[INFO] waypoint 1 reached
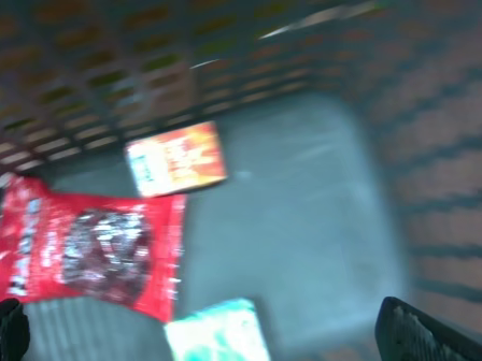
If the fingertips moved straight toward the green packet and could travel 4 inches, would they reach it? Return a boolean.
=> false
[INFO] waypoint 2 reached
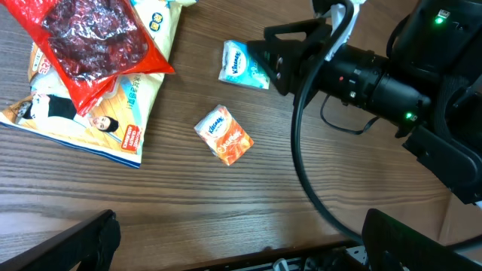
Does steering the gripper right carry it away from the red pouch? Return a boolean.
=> true
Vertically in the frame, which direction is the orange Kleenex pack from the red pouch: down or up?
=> down
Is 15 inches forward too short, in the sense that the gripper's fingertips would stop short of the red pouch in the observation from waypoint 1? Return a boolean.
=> false
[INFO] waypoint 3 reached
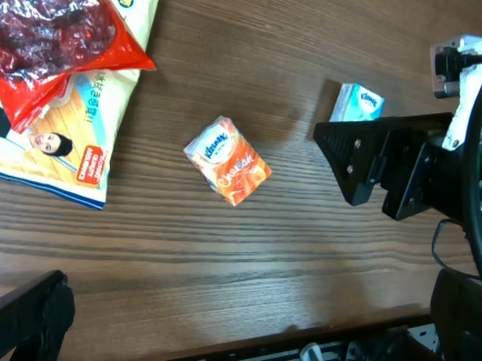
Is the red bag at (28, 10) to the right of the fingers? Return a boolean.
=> false
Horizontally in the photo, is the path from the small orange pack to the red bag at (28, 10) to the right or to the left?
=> left
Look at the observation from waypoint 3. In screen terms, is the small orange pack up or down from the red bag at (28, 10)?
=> down
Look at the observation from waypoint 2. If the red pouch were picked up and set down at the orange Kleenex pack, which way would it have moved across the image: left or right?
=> right
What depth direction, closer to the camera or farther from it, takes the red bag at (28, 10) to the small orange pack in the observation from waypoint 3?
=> farther
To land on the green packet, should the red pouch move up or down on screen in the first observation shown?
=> down
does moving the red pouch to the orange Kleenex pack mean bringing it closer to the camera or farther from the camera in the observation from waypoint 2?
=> farther
